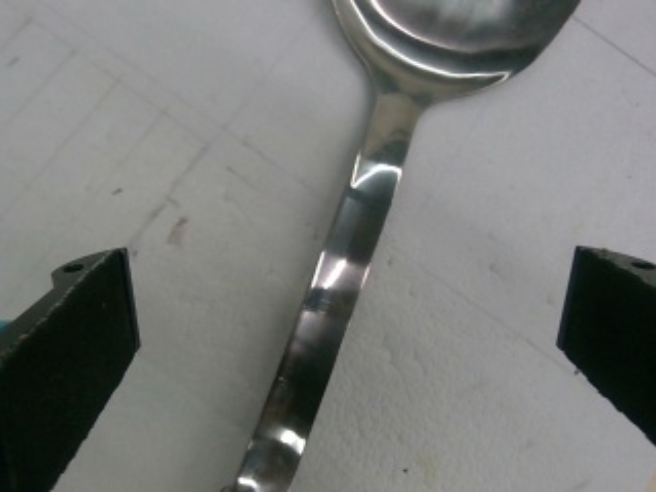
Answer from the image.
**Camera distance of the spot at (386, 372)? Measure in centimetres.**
Around 15.6 centimetres

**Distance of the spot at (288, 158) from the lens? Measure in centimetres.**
Around 16.0 centimetres

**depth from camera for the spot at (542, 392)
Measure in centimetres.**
Around 16.5 centimetres

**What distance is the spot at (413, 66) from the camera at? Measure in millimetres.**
Around 171 millimetres

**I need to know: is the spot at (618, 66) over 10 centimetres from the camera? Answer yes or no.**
Yes

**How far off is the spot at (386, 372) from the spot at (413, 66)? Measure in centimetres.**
Around 11.4 centimetres

